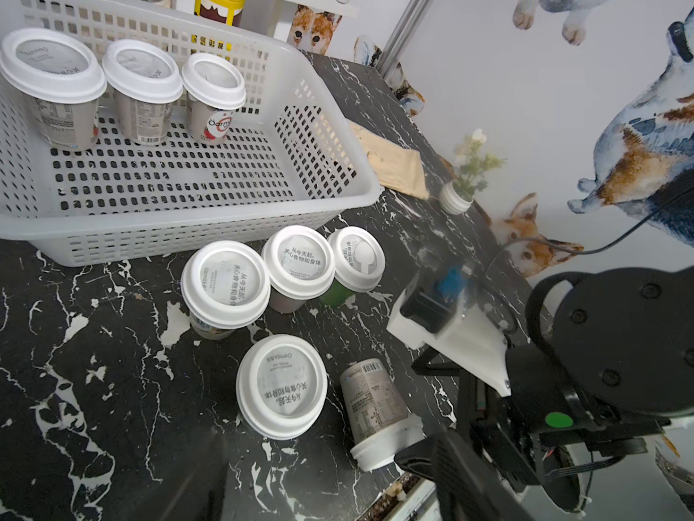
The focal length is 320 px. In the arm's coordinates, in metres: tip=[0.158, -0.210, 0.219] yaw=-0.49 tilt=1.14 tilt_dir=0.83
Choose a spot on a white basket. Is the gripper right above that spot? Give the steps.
White basket: pixel (123, 200)
Where the gripper would land: (207, 485)
Error right in the image ≈ -0.132 m
Error up in the image ≈ 0.231 m
Image right, in the arm's axes = (cos(yaw), sin(yaw)) = (cos(-0.49), sin(-0.49)) = (0.882, -0.471)
Image up, in the arm's axes = (-sin(yaw), cos(yaw)) = (0.471, 0.882)
Move = error right * image right + error up * image up = -0.132 * (0.882, -0.471) + 0.231 * (0.471, 0.882) = (-0.008, 0.266) m
Target = tip + move = (0.158, -0.210) + (-0.008, 0.266) = (0.150, 0.056) m
Length of the move = sqrt((-0.008)^2 + 0.266^2) = 0.266 m
Lined up (within 0.02 m)? 0.266 >= 0.02, so no
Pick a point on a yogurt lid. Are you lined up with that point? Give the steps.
Yogurt lid: pixel (48, 65)
Where the gripper would land: (207, 485)
Error right in the image ≈ -0.207 m
Error up in the image ≈ 0.283 m
Image right, in the arm's axes = (cos(yaw), sin(yaw)) = (cos(-0.49), sin(-0.49)) = (0.882, -0.471)
Image up, in the arm's axes = (-sin(yaw), cos(yaw)) = (0.471, 0.882)
Move = error right * image right + error up * image up = -0.207 * (0.882, -0.471) + 0.283 * (0.471, 0.882) = (-0.049, 0.347) m
Target = tip + move = (0.158, -0.210) + (-0.049, 0.347) = (0.109, 0.137) m
Length of the move = sqrt((-0.049)^2 + 0.347^2) = 0.350 m
Lined up (within 0.02 m)? 0.350 >= 0.02, so no
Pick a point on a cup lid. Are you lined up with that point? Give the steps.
Cup lid: pixel (212, 78)
Where the gripper would land: (207, 485)
Error right in the image ≈ -0.087 m
Error up in the image ≈ 0.374 m
Image right, in the arm's axes = (cos(yaw), sin(yaw)) = (cos(-0.49), sin(-0.49)) = (0.882, -0.471)
Image up, in the arm's axes = (-sin(yaw), cos(yaw)) = (0.471, 0.882)
Move = error right * image right + error up * image up = -0.087 * (0.882, -0.471) + 0.374 * (0.471, 0.882) = (0.099, 0.371) m
Target = tip + move = (0.158, -0.210) + (0.099, 0.371) = (0.257, 0.161) m
Length of the move = sqrt(0.099^2 + 0.371^2) = 0.384 m
Lined up (within 0.02 m)? 0.384 >= 0.02, so no
